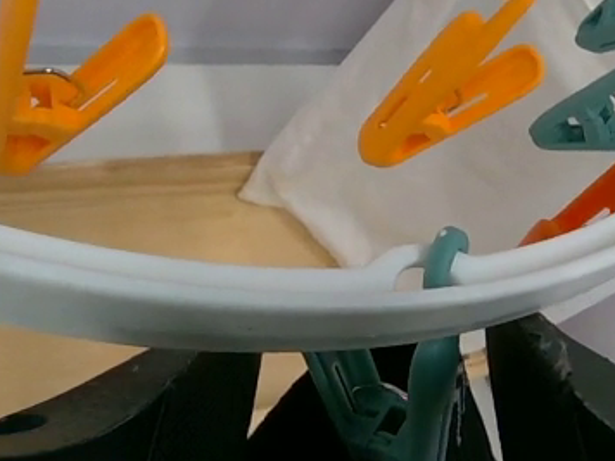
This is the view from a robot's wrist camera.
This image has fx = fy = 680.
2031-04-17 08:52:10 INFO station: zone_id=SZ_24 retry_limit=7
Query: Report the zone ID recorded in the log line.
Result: The zone ID is SZ_24.
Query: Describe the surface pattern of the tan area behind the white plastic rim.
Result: plain, smooth light wood look
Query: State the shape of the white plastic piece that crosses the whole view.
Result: a long curved band
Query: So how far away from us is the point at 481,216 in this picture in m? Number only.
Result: 0.485
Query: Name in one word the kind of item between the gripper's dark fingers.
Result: peg
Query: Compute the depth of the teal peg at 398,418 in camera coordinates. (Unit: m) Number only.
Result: 0.140
